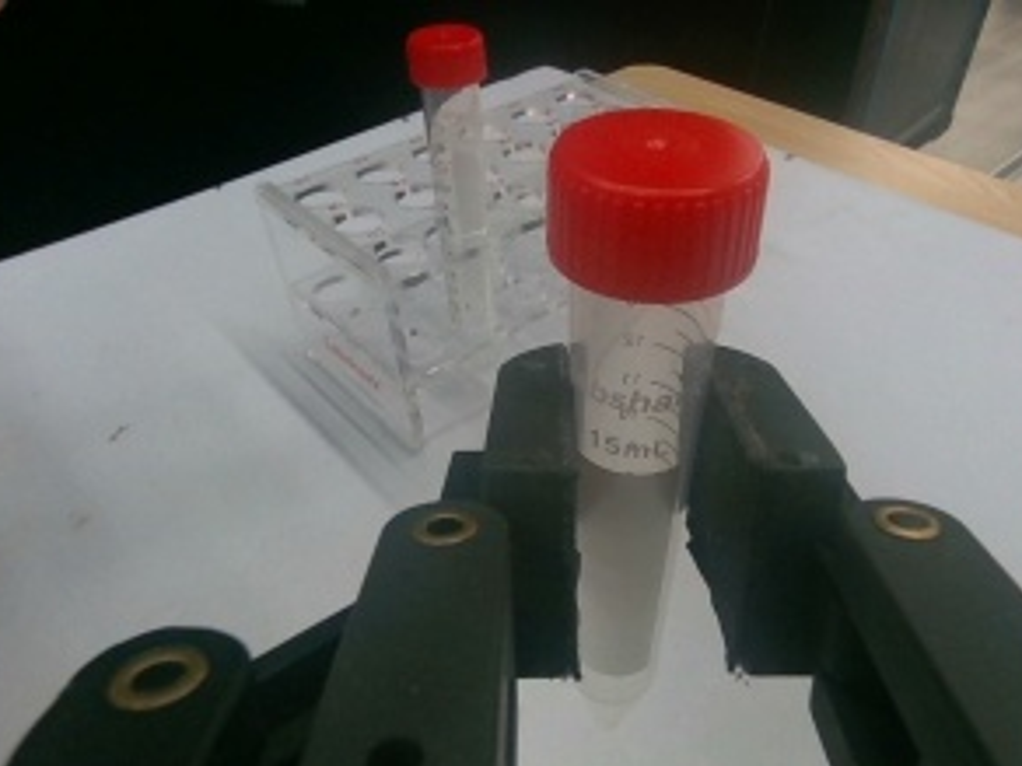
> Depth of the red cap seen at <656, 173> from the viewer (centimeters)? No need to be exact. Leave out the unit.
6
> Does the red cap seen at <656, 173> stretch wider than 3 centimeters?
no
